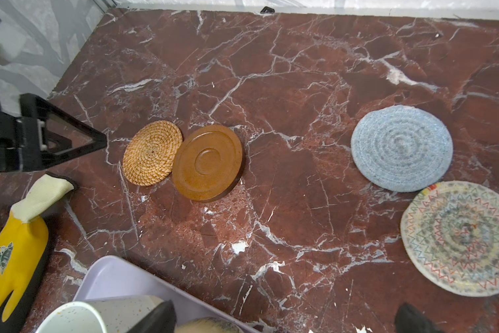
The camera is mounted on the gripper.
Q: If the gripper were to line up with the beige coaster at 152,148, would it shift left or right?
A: left
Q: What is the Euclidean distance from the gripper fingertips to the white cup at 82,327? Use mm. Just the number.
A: 244
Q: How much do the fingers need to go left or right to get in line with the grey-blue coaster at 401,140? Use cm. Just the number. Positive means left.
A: -15
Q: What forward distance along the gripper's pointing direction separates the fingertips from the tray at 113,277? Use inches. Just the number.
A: 6
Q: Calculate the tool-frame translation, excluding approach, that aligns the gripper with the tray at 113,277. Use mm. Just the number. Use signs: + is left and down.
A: (224, 152)
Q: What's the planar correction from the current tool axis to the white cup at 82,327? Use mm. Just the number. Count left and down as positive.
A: (194, 128)
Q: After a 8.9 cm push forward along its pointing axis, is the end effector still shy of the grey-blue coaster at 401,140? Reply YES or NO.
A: YES
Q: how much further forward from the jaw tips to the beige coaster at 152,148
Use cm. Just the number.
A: 28
